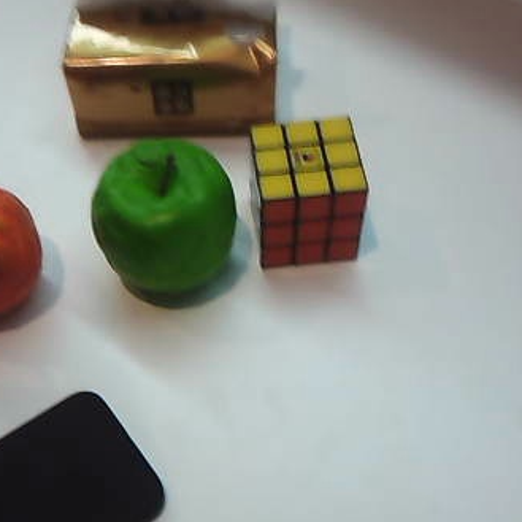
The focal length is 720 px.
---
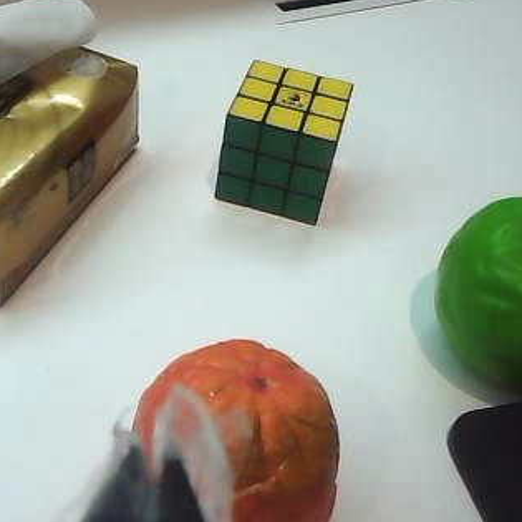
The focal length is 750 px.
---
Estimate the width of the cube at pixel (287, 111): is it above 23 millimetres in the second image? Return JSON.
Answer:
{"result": true}
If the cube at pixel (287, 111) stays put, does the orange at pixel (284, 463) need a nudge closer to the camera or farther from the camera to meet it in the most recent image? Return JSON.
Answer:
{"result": "farther"}
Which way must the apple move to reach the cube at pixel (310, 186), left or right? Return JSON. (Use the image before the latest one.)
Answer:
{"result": "right"}
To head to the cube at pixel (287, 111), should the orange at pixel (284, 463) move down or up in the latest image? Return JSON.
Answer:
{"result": "up"}
